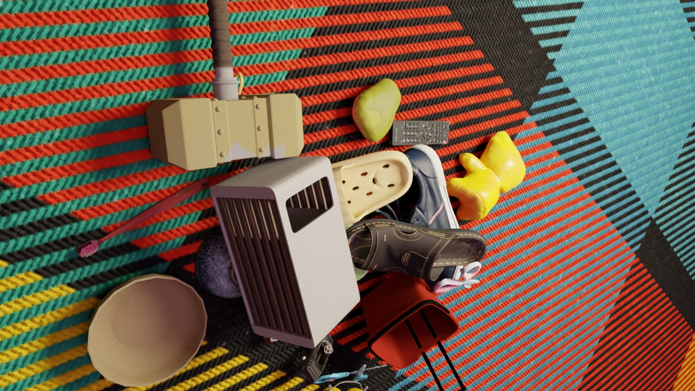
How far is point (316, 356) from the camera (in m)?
0.834
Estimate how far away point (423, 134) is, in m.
0.922
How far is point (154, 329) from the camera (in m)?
0.653
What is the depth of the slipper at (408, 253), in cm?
83.0
